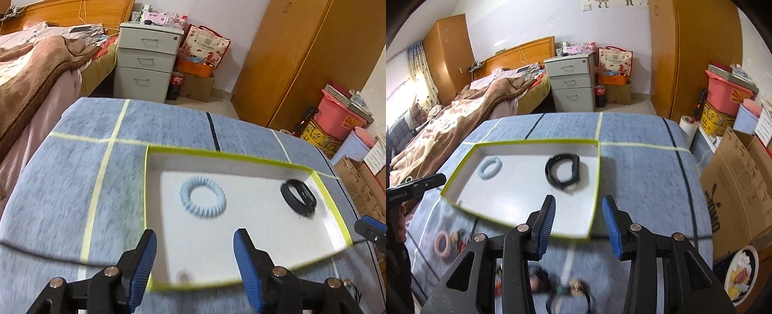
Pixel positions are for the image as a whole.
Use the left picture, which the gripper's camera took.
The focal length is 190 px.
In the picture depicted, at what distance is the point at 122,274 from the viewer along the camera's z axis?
6.8 cm

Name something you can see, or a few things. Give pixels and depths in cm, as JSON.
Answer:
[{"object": "tray", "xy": [331, 205], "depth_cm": 24.5}]

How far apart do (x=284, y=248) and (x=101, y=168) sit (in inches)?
9.37

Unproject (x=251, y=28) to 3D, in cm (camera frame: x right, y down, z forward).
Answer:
(49.7, -115.3, 138.6)

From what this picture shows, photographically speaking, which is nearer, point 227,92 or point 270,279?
point 270,279

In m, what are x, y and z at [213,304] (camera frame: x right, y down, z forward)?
(0.019, 0.127, 0.133)

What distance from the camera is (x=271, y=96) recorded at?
1.110 m

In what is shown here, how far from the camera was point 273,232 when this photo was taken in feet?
0.684

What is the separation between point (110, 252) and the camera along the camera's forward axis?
14.4cm

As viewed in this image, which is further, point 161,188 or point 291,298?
point 161,188

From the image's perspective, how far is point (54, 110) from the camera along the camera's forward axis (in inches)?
18.67

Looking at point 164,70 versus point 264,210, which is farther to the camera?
point 164,70

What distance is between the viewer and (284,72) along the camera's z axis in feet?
3.212

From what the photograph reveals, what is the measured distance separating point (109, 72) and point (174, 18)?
2.164ft

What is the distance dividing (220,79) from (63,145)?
1.727 m

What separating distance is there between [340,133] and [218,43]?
3.599 feet

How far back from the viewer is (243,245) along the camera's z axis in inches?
3.69

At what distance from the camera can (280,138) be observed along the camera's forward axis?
0.404 m
